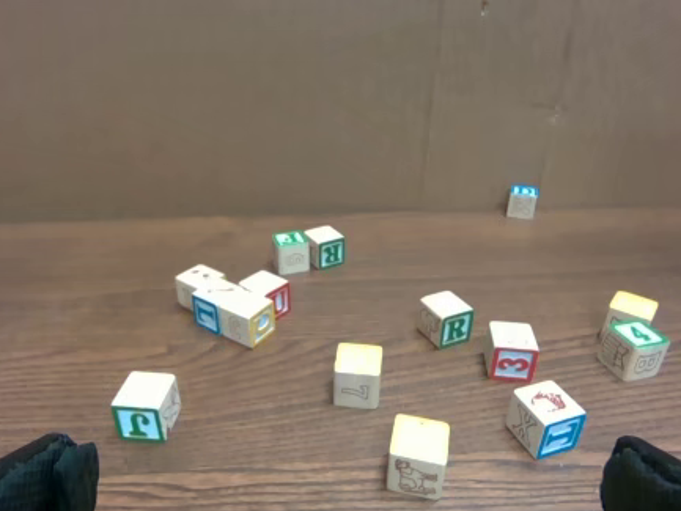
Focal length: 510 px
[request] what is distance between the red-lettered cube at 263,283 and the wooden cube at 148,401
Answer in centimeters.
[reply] Estimated: 14.7 centimeters.
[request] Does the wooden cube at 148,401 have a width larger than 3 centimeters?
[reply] Yes.
